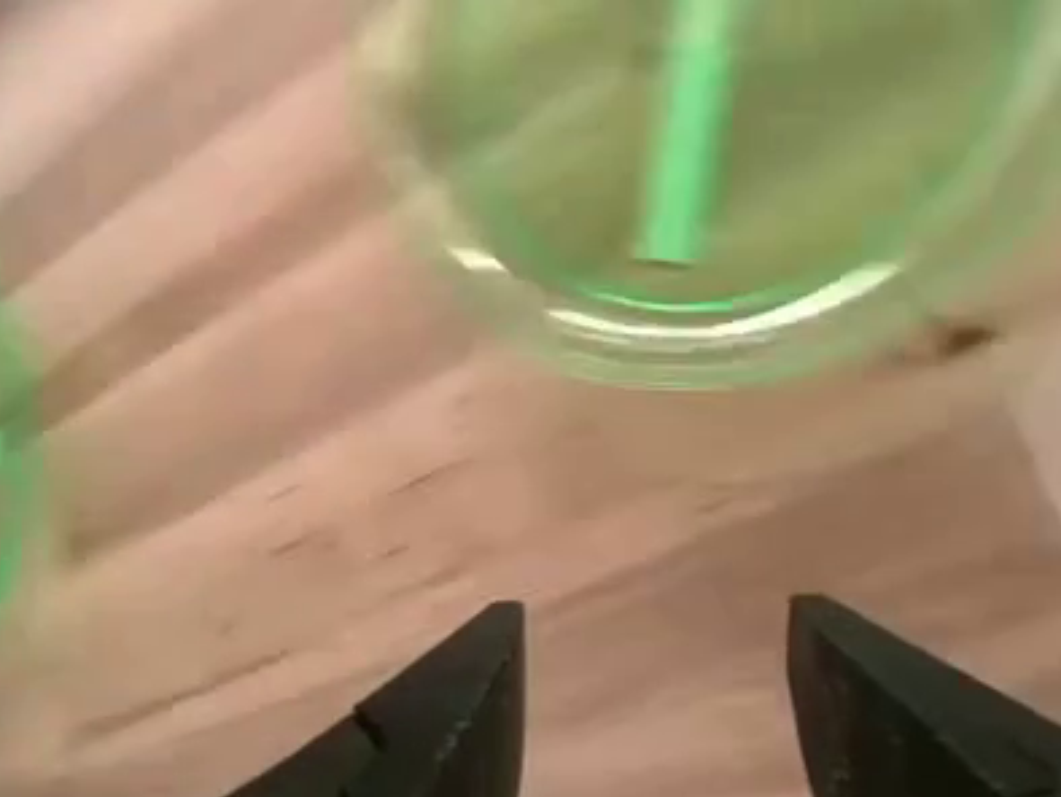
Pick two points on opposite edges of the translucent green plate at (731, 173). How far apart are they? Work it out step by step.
Actual span ≈ 13.1 cm
Edges: (426, 192), (1051, 192)
Apparent span = 1051 − 426 = 625 px
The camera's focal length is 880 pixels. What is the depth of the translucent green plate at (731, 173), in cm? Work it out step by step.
Depth = focal length × actual span / apparent span = 880 × 13.1 / 625 = 18.4 cm
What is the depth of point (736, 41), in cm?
17.6
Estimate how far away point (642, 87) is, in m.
0.185
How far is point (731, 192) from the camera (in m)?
0.178
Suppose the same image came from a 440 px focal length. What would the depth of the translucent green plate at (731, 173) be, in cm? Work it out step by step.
Depth = focal length × actual span / apparent span = 440 × 13.1 / 625 = 9.2 cm
